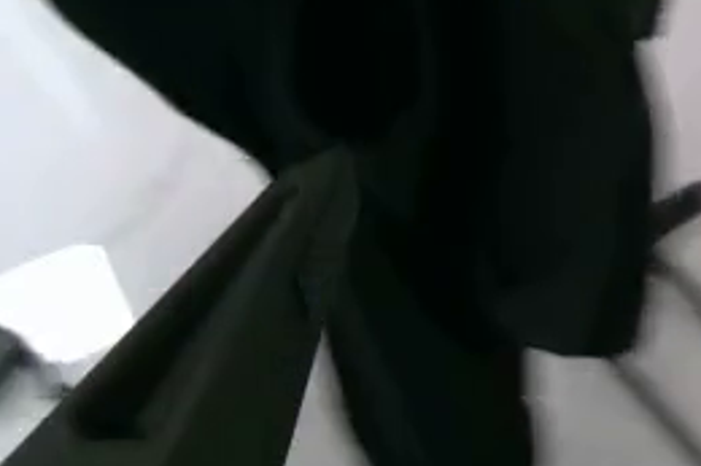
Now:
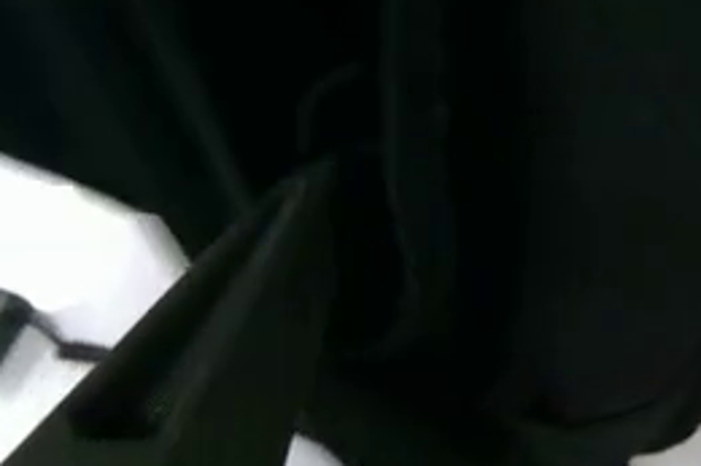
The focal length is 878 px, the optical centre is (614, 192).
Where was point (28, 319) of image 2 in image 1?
[20, 361]
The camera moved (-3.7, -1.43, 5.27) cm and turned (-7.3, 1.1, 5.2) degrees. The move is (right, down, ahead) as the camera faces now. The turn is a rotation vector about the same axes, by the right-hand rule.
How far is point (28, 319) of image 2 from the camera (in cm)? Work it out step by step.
In image 1: (20, 361)
Lens distortion: too large to triangulate
Depth by eye ~ 98.7 cm
